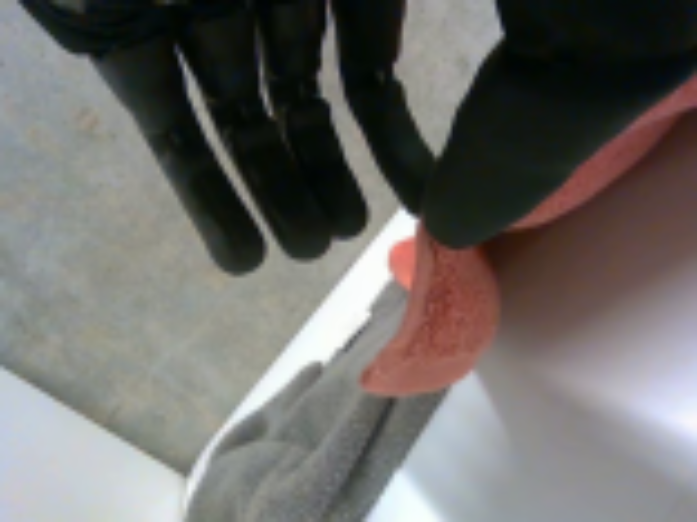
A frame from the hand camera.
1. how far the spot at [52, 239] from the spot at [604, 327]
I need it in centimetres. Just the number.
62.8
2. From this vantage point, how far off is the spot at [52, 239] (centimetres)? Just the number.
56.0
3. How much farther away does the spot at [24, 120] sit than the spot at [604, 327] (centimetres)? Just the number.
32.0
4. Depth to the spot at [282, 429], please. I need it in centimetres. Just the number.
33.7
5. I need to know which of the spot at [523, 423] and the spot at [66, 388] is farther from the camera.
spot at [66, 388]
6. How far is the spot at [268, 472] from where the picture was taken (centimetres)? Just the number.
29.1
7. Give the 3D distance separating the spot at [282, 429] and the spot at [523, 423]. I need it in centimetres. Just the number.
19.1
